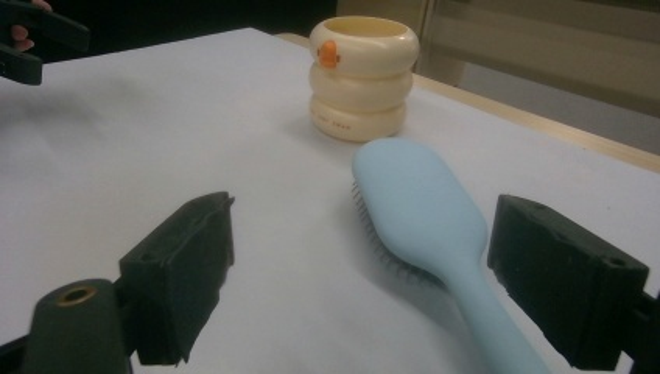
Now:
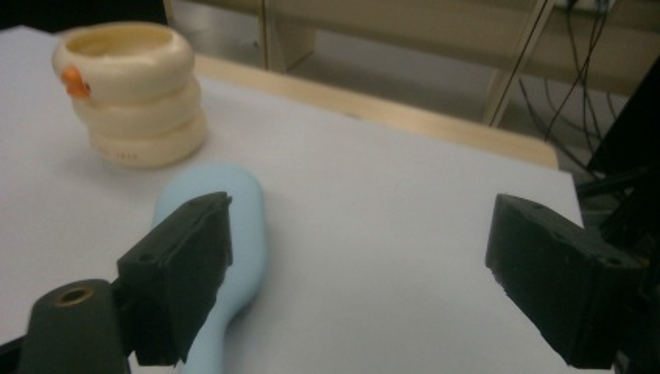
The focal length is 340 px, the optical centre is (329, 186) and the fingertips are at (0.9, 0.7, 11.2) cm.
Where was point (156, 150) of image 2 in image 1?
[364, 126]
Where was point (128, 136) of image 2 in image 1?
[347, 108]
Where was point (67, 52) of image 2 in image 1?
[326, 29]
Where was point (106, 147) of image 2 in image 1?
[325, 115]
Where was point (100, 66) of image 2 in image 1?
[348, 42]
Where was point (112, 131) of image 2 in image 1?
[335, 101]
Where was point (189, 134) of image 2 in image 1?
[391, 119]
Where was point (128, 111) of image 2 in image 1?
[357, 85]
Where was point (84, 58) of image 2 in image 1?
[339, 34]
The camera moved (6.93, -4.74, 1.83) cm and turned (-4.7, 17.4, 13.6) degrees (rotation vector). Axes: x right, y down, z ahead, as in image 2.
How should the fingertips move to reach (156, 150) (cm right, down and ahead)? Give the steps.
Same point in image 1: (364, 126)
Lens distortion: small
Corrected for the turn = (364, 126) rotated by (4.7, -17.4, -13.6) degrees = (241, 101)
Shift in x = 241 − 156 = 85 px
Pixels from centre = 241 − 329 = -88 px
Depth = (focal length × move right − pixels from centre × move ahead) / shift = (340 × 6.93 − (-88) × 1.83) / 85 = (2356.2 − (-161.04)) / 85 = 2517.24 / 85 = 29.6 cm
Right of the camera ≈ -15.2 cm
Down from the camera ≈ -3.2 cm
Offset = (right, down, depth) − fingertips = (-15.2, -3.2, 29.6) − (0.9, 0.7, 11.2) = (-16.1, -3.9, 18.4) cm
Would closing now pinch that exact spot? no
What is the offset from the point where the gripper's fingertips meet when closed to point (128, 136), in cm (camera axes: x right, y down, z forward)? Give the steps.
Same point in image 1: (347, 108)
Lens distortion: small
Corrected for the turn = (347, 108) rotated by (4.7, -17.4, -13.6) degrees = (218, 85)
Shift in x = 218 − 128 = 90 px
Pixels from centre = 218 − 329 = -111 px
Depth = (focal length × move right − pixels from centre × move ahead) / shift = (340 × 6.93 − (-111) × 1.83) / 90 = (2356.2 − (-203.13)) / 90 = 2559.33 / 90 = 28.4 cm
Right of the camera ≈ -17.0 cm
Down from the camera ≈ -4.3 cm
Offset = (right, down, depth) − fingertips = (-17.0, -4.3, 28.4) − (0.9, 0.7, 11.2) = (-17.9, -5.0, 17.2) cm
Would closing now pinch that exact spot? no
